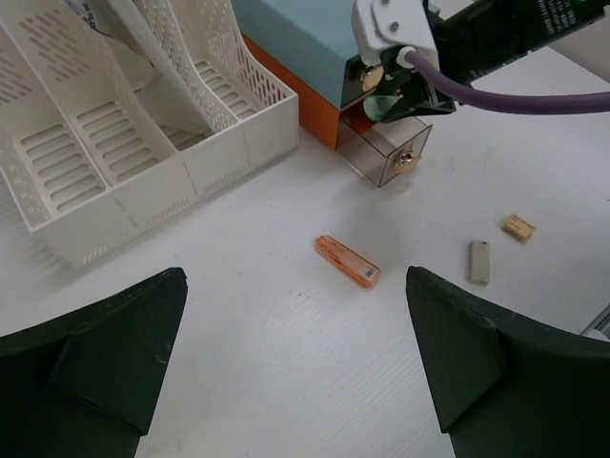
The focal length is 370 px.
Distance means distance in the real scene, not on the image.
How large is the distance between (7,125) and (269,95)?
358 mm

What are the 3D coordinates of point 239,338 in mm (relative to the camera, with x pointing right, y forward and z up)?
(-72, 392, -109)

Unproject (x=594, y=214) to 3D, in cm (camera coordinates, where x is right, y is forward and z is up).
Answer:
(37.5, 48.3, 2.7)

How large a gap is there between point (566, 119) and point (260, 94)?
18.52 inches

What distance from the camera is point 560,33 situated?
26.1 cm

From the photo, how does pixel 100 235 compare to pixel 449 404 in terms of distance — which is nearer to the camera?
pixel 449 404

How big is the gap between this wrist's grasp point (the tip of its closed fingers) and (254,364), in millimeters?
262

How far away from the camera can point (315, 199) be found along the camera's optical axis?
48.4 cm

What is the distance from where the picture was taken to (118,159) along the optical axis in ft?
1.660

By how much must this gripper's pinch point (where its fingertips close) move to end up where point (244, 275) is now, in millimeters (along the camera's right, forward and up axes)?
(-67, 279, -31)

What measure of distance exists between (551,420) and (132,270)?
0.439 m

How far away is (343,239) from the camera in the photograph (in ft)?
1.492

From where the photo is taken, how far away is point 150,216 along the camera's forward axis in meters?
0.439

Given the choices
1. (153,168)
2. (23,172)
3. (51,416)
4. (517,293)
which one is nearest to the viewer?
(51,416)

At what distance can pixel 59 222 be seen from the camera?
14.33 inches

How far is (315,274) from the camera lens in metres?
0.431

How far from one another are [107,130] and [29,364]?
0.551 meters

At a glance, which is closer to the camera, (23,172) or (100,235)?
(100,235)

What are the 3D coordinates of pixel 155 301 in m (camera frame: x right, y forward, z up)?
(-0.050, 0.123, -0.022)

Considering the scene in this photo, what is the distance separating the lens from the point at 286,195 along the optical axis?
0.486 meters

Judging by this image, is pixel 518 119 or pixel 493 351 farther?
pixel 518 119

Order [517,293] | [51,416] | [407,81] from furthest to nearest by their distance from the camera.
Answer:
[517,293]
[407,81]
[51,416]

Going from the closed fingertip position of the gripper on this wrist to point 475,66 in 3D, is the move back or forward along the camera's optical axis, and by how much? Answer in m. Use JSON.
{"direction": "forward", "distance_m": 0.153}

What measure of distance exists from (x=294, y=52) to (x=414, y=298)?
0.409 m

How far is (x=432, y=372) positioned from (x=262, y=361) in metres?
0.287

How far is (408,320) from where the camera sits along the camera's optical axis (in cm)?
40.6

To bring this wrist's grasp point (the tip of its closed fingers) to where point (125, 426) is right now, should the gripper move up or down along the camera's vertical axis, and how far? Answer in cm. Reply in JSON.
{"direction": "down", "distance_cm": 3.7}
